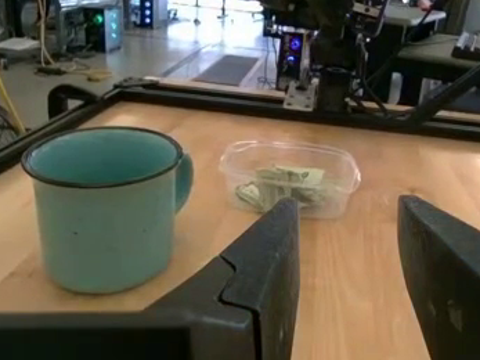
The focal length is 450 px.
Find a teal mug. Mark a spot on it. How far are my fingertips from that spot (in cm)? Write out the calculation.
Where the fingertips would meet: at (345, 210), depth ≈ 11.0 cm
Teal mug: at (108, 168), depth ≈ 38.7 cm
Forward = object depth − fingertip depth = 38.7 − 11.0 = 27.7 cm
Right of the fingertips ≈ -17.9 cm
Down from the fingertips ≈ 1.2 cm
Distance = √(forward² + right² + down²) = √(27.7² + (-17.9)² + 1.2²) = 33.0 cm
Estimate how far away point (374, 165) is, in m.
0.619
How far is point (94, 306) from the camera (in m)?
0.317
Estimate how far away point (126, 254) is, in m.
0.324
